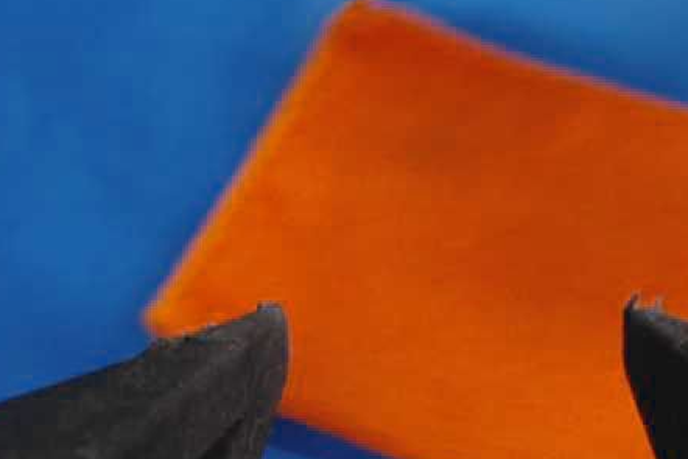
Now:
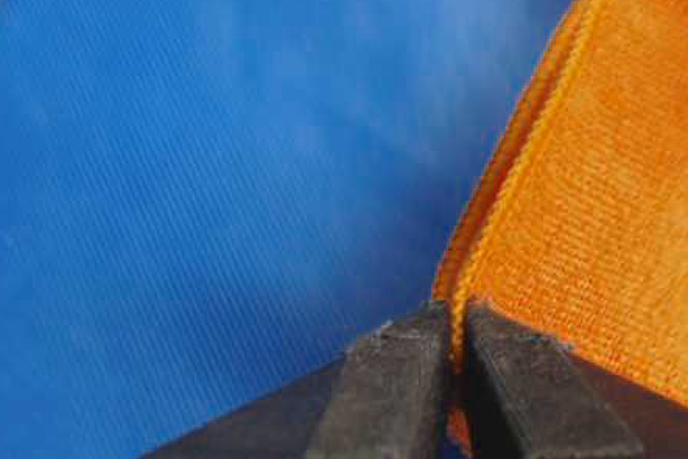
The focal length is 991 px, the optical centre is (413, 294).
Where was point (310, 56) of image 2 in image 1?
[70, 131]
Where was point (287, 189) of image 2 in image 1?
[52, 216]
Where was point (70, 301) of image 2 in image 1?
out of view
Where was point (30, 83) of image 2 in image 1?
out of view
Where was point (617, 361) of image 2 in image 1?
[246, 301]
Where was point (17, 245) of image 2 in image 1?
out of view
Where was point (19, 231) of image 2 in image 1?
out of view
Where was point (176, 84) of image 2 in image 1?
out of view
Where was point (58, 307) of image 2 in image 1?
out of view
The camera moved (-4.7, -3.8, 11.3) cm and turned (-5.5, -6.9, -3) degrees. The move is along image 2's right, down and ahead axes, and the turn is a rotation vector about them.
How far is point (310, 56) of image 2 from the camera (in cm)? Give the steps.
In image 1: (70, 131)
Lens distortion: small
With the camera's turn undone = (70, 131) rotated by (5.5, 6.9, 3) degrees = (204, 24)
Shift in x = 204 - 310 = -106 px
Pixels from centre = 204 - 413 = -209 px
Depth = (focal length * move right - pixels from centre * move ahead) / shift = (991 * (-4.7) - (-209) * 11.3) / (-106) = (-4657.7 - (-2361.7)) / (-106) = -2296 / (-106) = 21.7 cm
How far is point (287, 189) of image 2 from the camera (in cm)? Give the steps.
In image 1: (52, 216)
Lens distortion: small
With the camera's turn undone = (52, 216) rotated by (5.5, 6.9, 3) degrees = (185, 108)
Shift in x = 185 - 287 = -102 px
Pixels from centre = 185 - 413 = -228 px
Depth = (focal length * move right - pixels from centre * move ahead) / shift = (991 * (-4.7) - (-228) * 11.3) / (-102) = (-4657.7 - (-2576.4)) / (-102) = -2081.3 / (-102) = 20.4 cm
